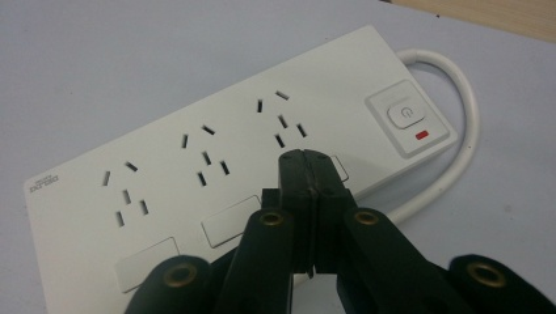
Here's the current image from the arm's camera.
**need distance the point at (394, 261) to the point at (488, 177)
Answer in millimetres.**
Roughly 140 mm.

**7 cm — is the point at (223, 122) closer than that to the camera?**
nope

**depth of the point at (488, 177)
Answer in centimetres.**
Looks like 16 cm.

